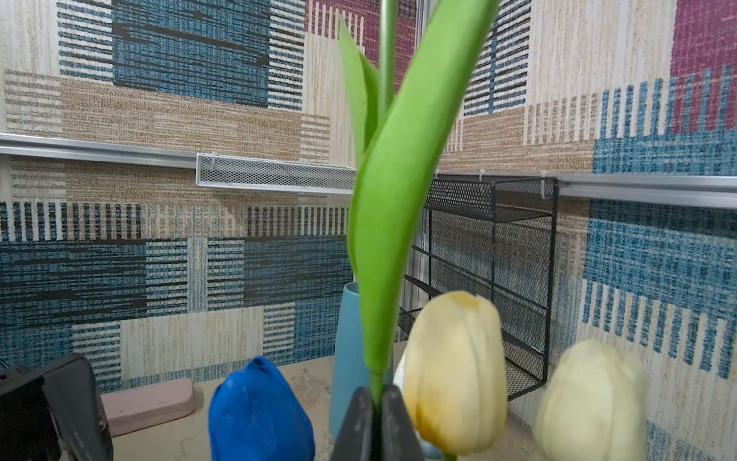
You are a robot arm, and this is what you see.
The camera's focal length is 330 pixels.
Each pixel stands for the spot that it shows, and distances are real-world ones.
Question: The point at x=344, y=171 from the point at x=620, y=292, distance? Answer in a sentence.
Answer: The vector from the point at x=344, y=171 to the point at x=620, y=292 has a length of 53.4 cm.

Question: What depth would a depth sensor at the camera report for the point at x=36, y=139? Answer in a sentence.
Answer: From where the picture was taken, the point at x=36, y=139 is about 52.1 cm away.

Question: Estimate the real-world distance between the point at x=278, y=311 and the point at x=583, y=120. Answer in a sentence.
Answer: The direct distance between the point at x=278, y=311 and the point at x=583, y=120 works out to 67.2 cm.

Question: what depth is the point at x=278, y=311 at
Answer in a sentence.
Answer: Relative to the camera, the point at x=278, y=311 sits at a depth of 75.6 cm.

Question: How far apart, point to point, are the point at x=144, y=405 and the point at x=732, y=419? Answer in a sentence.
Answer: The direct distance between the point at x=144, y=405 and the point at x=732, y=419 works out to 75.5 cm.

Question: How far is the point at x=620, y=292 from me, looking through this camera? Answer in a sentence.
Answer: The range from the camera to the point at x=620, y=292 is 44.2 cm.

Question: ok so the point at x=344, y=171 and the point at x=732, y=419, which one is further away from the camera in this shot
Answer in a sentence.
Answer: In this photo, of the point at x=344, y=171 and the point at x=732, y=419, the more distant one is the point at x=344, y=171.

